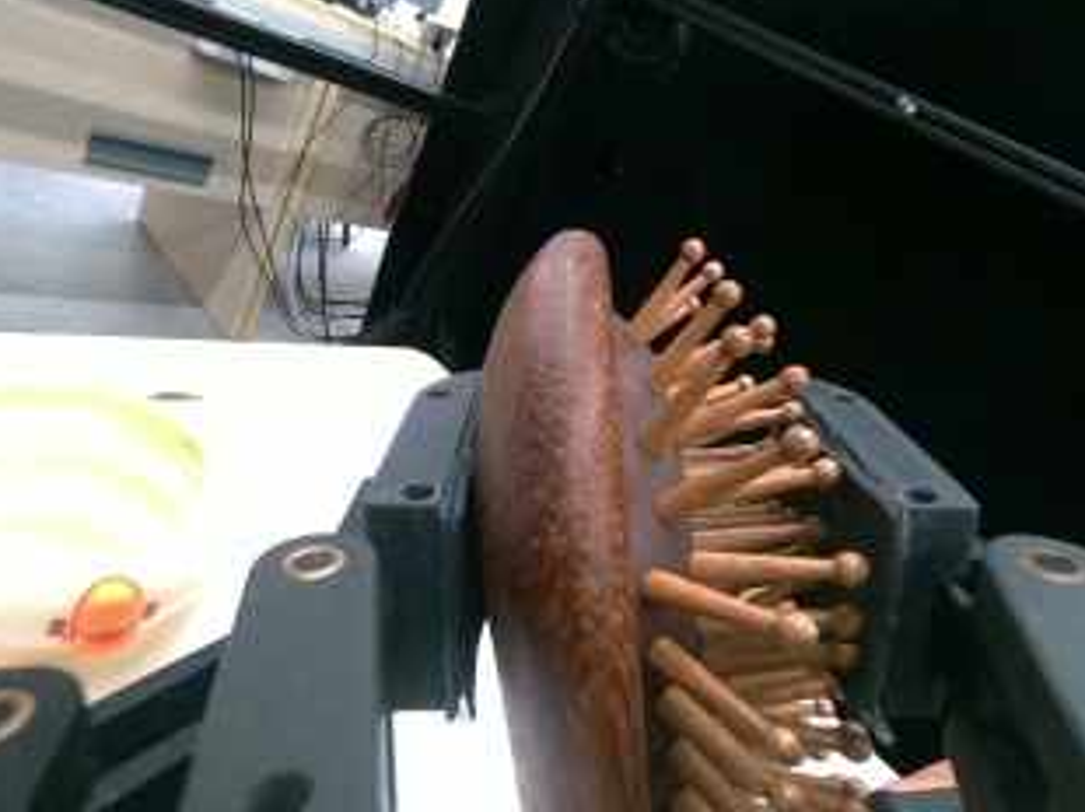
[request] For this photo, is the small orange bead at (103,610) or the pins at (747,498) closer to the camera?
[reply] The pins is closest.
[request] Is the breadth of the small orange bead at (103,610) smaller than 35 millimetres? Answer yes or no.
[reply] yes
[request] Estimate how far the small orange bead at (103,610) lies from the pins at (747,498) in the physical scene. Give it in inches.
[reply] Around 7.3 inches.
